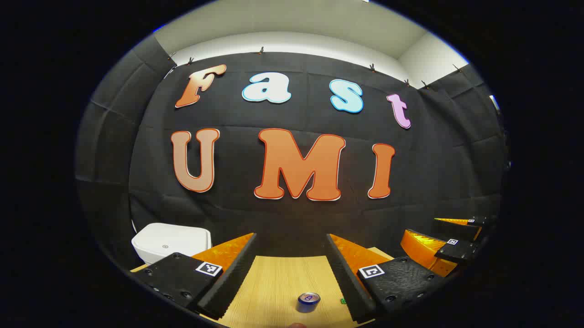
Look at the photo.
**Range to the spot at pixel (360, 120) (cm)?**
62.5

**Range to the spot at pixel (268, 102) (cm)?**
62.8

**Range to the spot at pixel (252, 270) (cm)?**
50.7

**Range to the spot at pixel (288, 262) (cm)?**
61.4

**Range to the spot at pixel (342, 84) (cm)?**
63.8

**Range to the spot at pixel (263, 269) (cm)?**
53.6

**I'd like to know the distance between the spot at pixel (252, 270) and the spot at pixel (288, 262). Answer in cm.**
20.3

